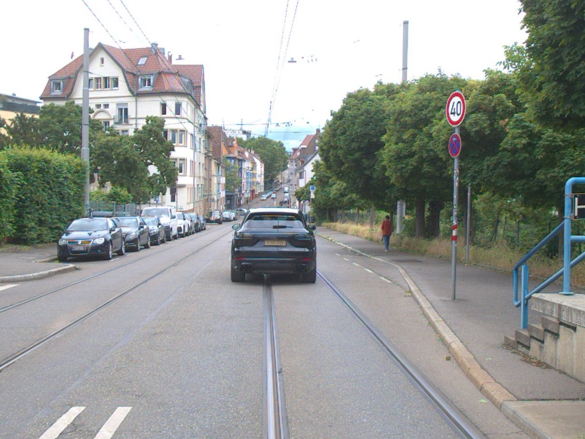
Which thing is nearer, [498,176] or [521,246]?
[498,176]

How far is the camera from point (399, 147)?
956 inches

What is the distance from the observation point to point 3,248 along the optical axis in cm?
2676

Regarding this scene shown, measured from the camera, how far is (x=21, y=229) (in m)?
28.4

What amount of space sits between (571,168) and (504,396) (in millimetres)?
10206

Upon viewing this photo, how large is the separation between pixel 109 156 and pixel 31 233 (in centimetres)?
3124

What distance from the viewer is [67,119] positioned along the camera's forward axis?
247 feet

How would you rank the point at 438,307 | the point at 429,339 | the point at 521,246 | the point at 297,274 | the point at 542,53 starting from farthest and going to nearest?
the point at 521,246 → the point at 297,274 → the point at 438,307 → the point at 542,53 → the point at 429,339

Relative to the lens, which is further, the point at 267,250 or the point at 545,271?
the point at 545,271

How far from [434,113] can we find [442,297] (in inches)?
427

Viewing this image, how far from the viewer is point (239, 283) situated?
16.7 metres

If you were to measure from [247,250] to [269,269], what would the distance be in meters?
0.63

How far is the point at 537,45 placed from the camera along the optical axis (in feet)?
35.1

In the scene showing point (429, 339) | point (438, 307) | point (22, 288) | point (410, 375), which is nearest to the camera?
point (410, 375)

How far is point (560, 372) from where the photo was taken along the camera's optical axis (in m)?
7.10

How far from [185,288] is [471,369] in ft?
29.3

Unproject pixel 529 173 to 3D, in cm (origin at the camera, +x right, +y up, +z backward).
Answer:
(555, 104, -1722)

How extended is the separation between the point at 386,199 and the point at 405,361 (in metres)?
28.2

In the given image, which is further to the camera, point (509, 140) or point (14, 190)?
point (14, 190)

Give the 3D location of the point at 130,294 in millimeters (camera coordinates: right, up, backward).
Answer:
(-3189, -1408, -14421)

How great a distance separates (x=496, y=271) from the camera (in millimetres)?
20599

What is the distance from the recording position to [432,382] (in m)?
7.16

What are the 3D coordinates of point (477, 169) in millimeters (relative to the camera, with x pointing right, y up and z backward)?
(4557, 1188, -18115)
